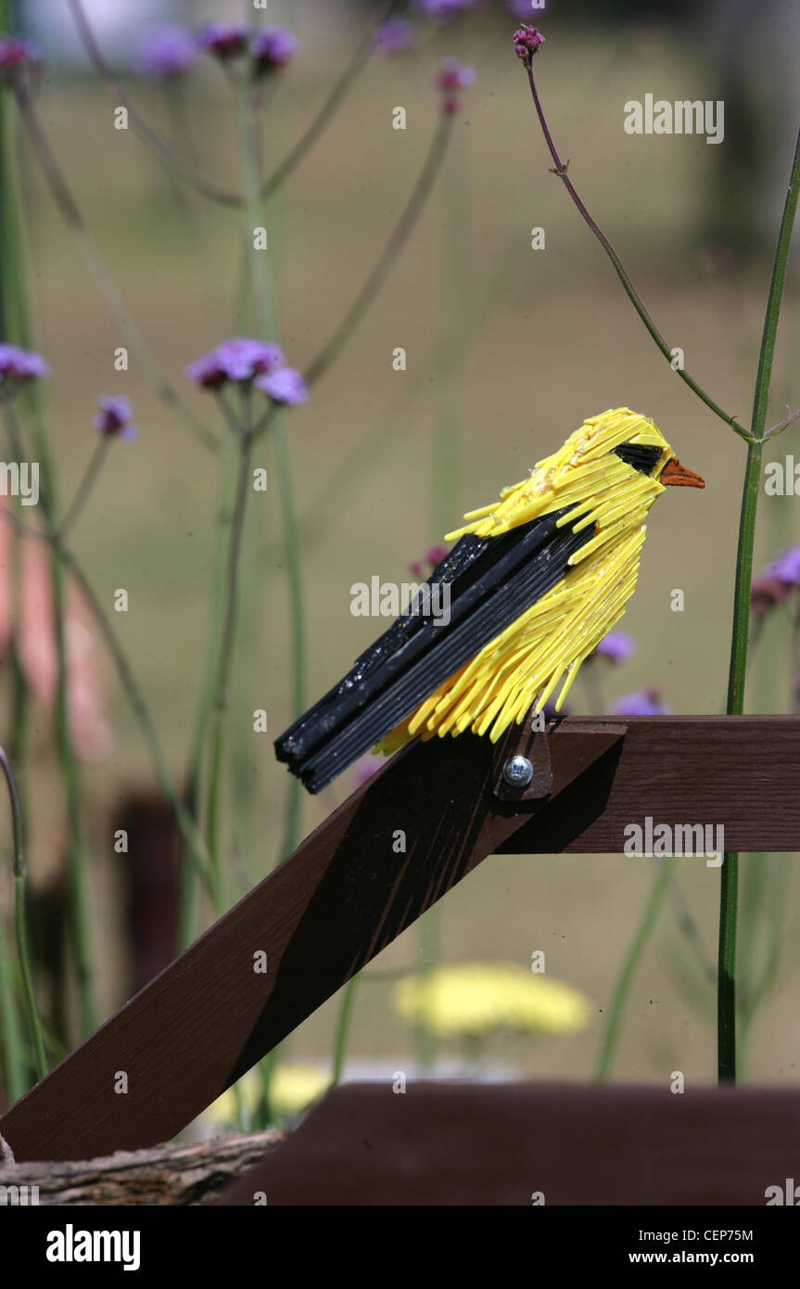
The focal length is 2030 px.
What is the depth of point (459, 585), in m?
0.635
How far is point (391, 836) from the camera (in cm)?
62.4
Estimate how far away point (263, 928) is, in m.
0.626
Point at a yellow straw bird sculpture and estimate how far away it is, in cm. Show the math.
Location: (504, 605)
Edges: (311, 790), (666, 442)
Size in the image = √((666 − 311)² + (790 − 442)²) = 497 px
Physical size ≈ 15.6 cm
Distance from the camera = focal length × physical size ÷ size in the image = 2030 × 15.6 ÷ 497 = 63.7 cm
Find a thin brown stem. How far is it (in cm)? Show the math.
Location: (622, 270)
Edges: (525, 63), (746, 440)
Size in the image = √((746 − 525)² + (440 − 63)²) = 437 px
Physical size ≈ 14.9 cm
Distance from the camera = focal length × physical size ÷ size in the image = 2030 × 14.9 ÷ 437 = 69.2 cm
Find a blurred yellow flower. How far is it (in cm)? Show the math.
Location: (489, 1001)
Edges: (394, 997), (590, 1007)
Size in the image = √((590 − 394)² + (1007 − 997)²) = 196 px
Physical size ≈ 10.5 cm
Distance from the camera = focal length × physical size ÷ size in the image = 2030 × 10.5 ÷ 196 = 108.8 cm
